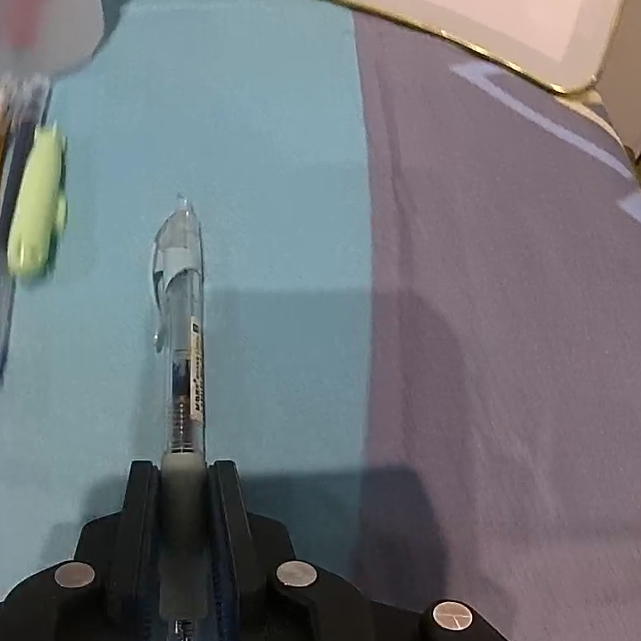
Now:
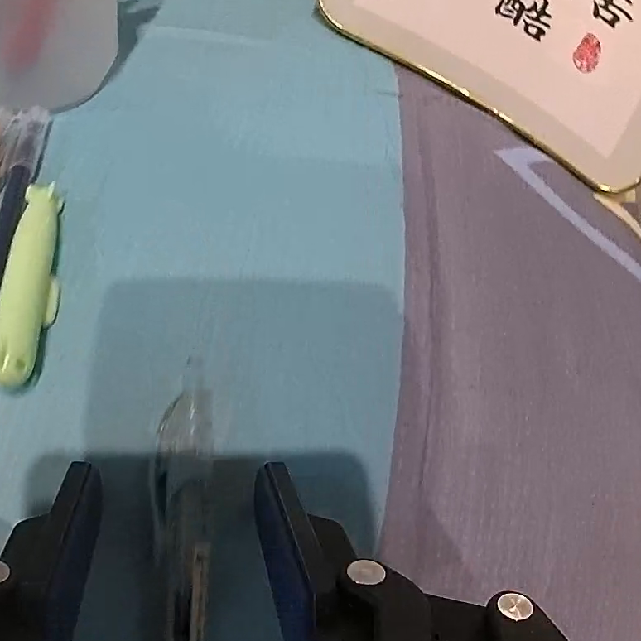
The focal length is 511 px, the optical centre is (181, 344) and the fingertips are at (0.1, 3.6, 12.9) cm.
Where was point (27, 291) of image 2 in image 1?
[39, 202]
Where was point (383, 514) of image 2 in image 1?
[367, 416]
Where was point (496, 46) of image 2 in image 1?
out of view
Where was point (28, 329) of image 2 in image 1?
[40, 229]
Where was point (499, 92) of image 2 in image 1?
[447, 18]
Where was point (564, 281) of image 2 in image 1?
[529, 171]
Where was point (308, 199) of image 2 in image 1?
[276, 123]
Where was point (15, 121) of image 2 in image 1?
[21, 89]
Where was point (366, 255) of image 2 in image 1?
[331, 166]
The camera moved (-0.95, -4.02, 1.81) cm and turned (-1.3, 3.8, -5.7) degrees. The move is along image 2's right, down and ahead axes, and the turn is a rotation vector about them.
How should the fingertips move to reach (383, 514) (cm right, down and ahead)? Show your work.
Match in image 1: (367, 416)
Lens distortion: too large to triangulate
Depth by eye: about 12.5 cm
Right of the camera: about 5.5 cm
Down from the camera: about 4.6 cm
From the fingertips = (right, down, depth) - fingertips = (5.5, 4.6, 12.5) - (0.1, 3.6, 12.9) = (5.4, 1.0, -0.4) cm
Is that point where the fingertips would close? no
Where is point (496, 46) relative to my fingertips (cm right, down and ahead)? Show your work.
Match in image 1: out of view, so can't triangulate
Depth by eye: about 17.7 cm
Right of the camera: about 14.9 cm
Down from the camera: about -14.1 cm
From the fingertips = (right, down, depth) - fingertips = (14.9, -14.1, 17.7) - (0.1, 3.6, 12.9) = (14.8, -17.7, 4.8) cm
Is that point where the fingertips would close? no
